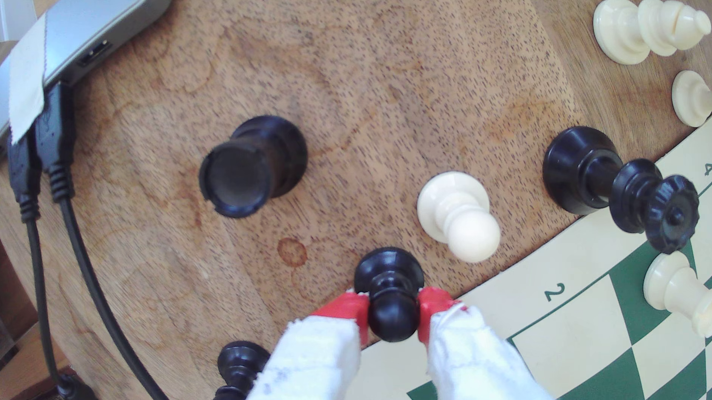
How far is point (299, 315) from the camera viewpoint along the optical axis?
0.128 metres

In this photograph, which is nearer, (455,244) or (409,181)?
(455,244)

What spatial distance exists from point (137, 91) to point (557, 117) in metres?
0.117

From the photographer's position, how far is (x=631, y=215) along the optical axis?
0.081 meters

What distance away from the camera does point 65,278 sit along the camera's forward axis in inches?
5.04

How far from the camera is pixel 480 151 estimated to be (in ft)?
0.383

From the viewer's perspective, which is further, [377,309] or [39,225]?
[39,225]

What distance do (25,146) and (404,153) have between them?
113mm

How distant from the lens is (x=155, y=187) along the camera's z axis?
121 millimetres

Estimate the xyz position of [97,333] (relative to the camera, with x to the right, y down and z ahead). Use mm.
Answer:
(-92, 46, 132)

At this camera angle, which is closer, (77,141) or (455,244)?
(455,244)

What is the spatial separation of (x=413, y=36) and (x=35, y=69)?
0.371 feet

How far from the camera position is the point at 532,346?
0.129 m

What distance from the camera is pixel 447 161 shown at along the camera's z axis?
4.63 inches

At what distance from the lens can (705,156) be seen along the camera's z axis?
0.113 metres

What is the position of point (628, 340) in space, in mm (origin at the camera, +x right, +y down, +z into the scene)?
(94, 49, 130)

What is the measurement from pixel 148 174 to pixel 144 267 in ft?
0.094

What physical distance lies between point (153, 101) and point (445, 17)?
0.081m

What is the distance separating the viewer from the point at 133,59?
0.370 ft

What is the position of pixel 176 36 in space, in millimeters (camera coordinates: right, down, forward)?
(-50, -45, 111)

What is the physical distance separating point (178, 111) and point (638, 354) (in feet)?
0.562
